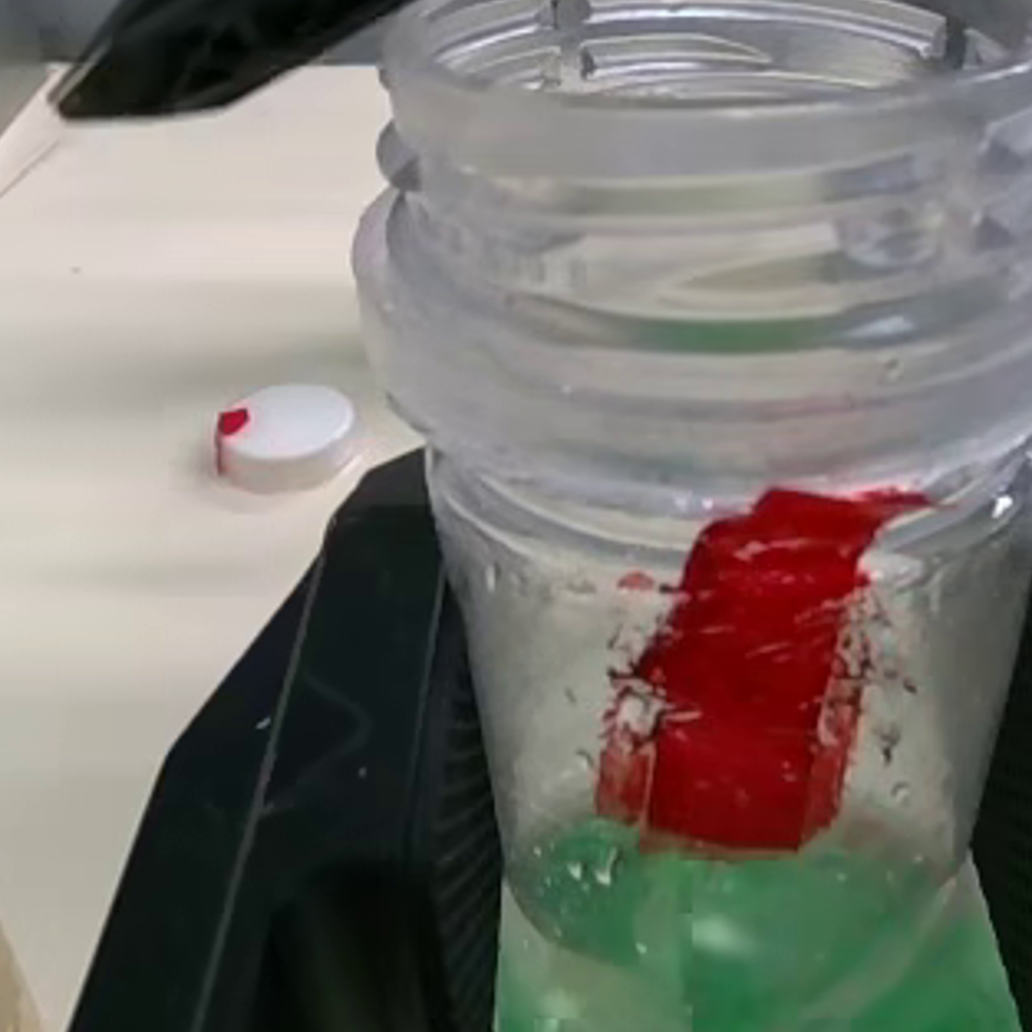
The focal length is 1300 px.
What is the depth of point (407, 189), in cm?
6.4
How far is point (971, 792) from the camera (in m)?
0.07
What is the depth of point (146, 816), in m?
0.06
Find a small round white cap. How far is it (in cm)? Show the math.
Pixel: (281, 440)
Opposite edges: (215, 438), (357, 438)
Size in pixels = 357 - 215 = 142 px
True size: about 3.7 cm
Distance from the camera = focal length * true size / size in pixels = 1300 * 3.7 / 142 = 33.9 cm
